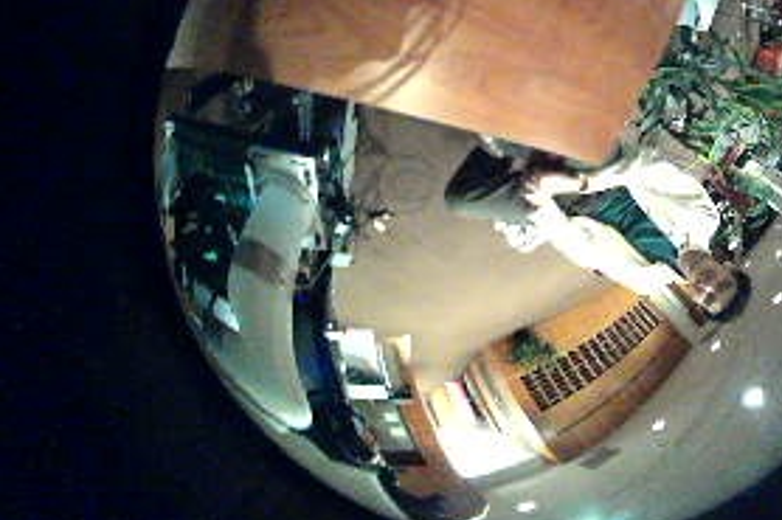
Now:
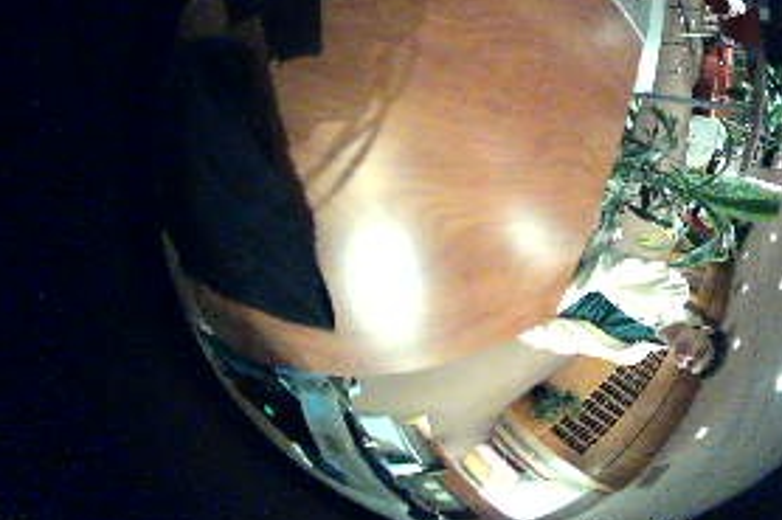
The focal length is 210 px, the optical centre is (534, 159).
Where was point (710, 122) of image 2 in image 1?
[750, 114]
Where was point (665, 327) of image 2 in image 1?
[689, 251]
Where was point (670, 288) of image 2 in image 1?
[703, 207]
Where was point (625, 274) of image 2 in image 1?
[659, 178]
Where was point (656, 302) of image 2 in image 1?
[687, 218]
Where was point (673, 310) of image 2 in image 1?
[700, 236]
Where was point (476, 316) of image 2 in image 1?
[551, 66]
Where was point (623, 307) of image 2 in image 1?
[653, 215]
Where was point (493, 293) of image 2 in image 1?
[575, 45]
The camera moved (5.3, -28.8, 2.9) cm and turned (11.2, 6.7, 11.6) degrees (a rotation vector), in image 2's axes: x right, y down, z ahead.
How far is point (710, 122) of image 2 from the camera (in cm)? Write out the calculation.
Match in image 1: (750, 114)
Lens distortion: too large to triangulate
Depth by eye ~ 326.4 cm
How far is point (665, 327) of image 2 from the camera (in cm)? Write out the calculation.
Match in image 1: (689, 251)
Lens distortion: too large to triangulate
Depth by eye ~ 56.0 cm
